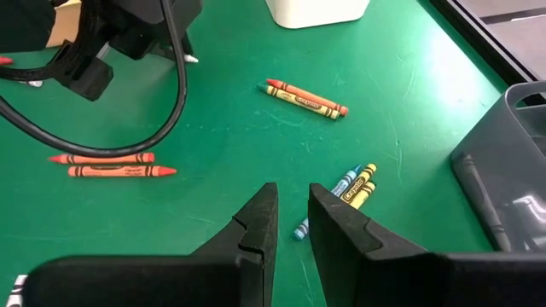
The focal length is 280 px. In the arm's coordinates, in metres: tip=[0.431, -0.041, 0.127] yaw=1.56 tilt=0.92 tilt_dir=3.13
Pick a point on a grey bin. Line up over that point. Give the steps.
Grey bin: pixel (497, 156)
Going straight down, the gripper lands at: (285, 260)
Gap right in the picture ≈ 0.162 m
Gap up in the picture ≈ 0.066 m
Picture right, in the arm's axes = (cos(yaw), sin(yaw)) = (cos(1.56), sin(1.56)) = (0.011, 1.000)
Picture up, in the arm's axes = (-sin(yaw), cos(yaw)) = (-1.000, 0.011)
Move = gap right * picture right + gap up * picture up = 0.162 * (0.011, 1.000) + 0.066 * (-1.000, 0.011) = (-0.064, 0.163) m
Goal = tip + move = (0.431, -0.041) + (-0.064, 0.163) = (0.367, 0.122) m
Length of the move = sqrt((-0.064)^2 + 0.163^2) = 0.175 m
Lined up before moving (within 0.02 m)? 0.175 >= 0.02, so no
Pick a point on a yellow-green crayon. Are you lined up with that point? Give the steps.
Yellow-green crayon: pixel (288, 97)
Going straight down, the gripper lands at: (285, 260)
Gap right in the picture ≈ 0.007 m
Gap up in the picture ≈ 0.157 m
Picture right, in the arm's axes = (cos(yaw), sin(yaw)) = (cos(1.56), sin(1.56)) = (0.011, 1.000)
Picture up, in the arm's axes = (-sin(yaw), cos(yaw)) = (-1.000, 0.011)
Move = gap right * picture right + gap up * picture up = 0.007 * (0.011, 1.000) + 0.157 * (-1.000, 0.011) = (-0.157, 0.009) m
Goal = tip + move = (0.431, -0.041) + (-0.157, 0.009) = (0.274, -0.032) m
Length of the move = sqrt((-0.157)^2 + 0.009^2) = 0.157 m
Lined up (within 0.02 m)? 0.157 >= 0.02, so no
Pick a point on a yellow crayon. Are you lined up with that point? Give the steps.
Yellow crayon: pixel (368, 188)
Going straight down, the gripper lands at: (285, 260)
Gap right in the picture ≈ 0.073 m
Gap up in the picture ≈ 0.058 m
Picture right, in the arm's axes = (cos(yaw), sin(yaw)) = (cos(1.56), sin(1.56)) = (0.011, 1.000)
Picture up, in the arm's axes = (-sin(yaw), cos(yaw)) = (-1.000, 0.011)
Move = gap right * picture right + gap up * picture up = 0.073 * (0.011, 1.000) + 0.058 * (-1.000, 0.011) = (-0.057, 0.074) m
Goal = tip + move = (0.431, -0.041) + (-0.057, 0.074) = (0.374, 0.033) m
Length of the move = sqrt((-0.057)^2 + 0.074^2) = 0.093 m
Lined up (within 0.02 m)? 0.093 >= 0.02, so no
